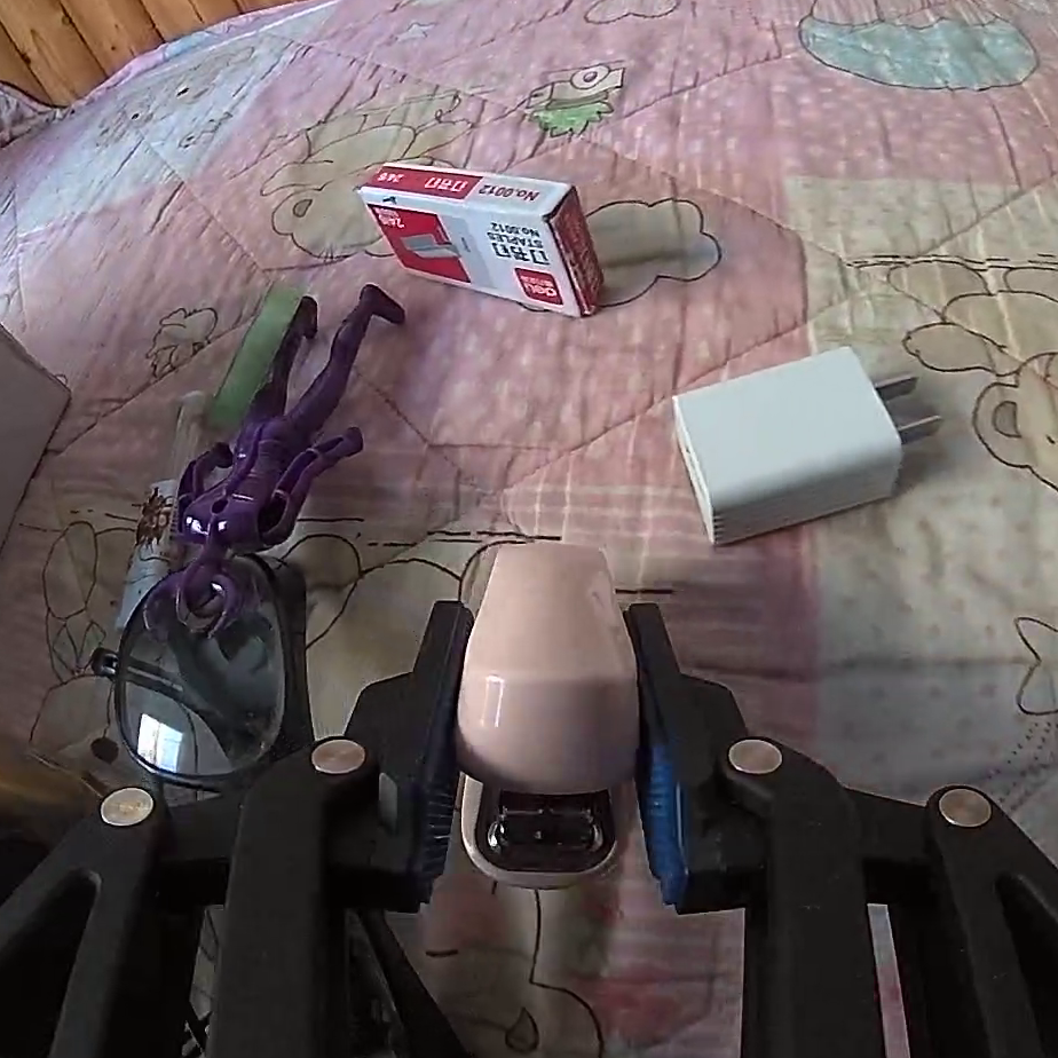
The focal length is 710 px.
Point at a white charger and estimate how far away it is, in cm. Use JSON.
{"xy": [791, 444], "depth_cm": 13.4}
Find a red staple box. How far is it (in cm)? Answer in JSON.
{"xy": [482, 229], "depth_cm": 18.1}
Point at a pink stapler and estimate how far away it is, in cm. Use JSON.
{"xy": [542, 679], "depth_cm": 8.4}
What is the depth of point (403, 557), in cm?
16.4
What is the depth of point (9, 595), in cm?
19.6
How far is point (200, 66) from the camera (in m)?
0.45
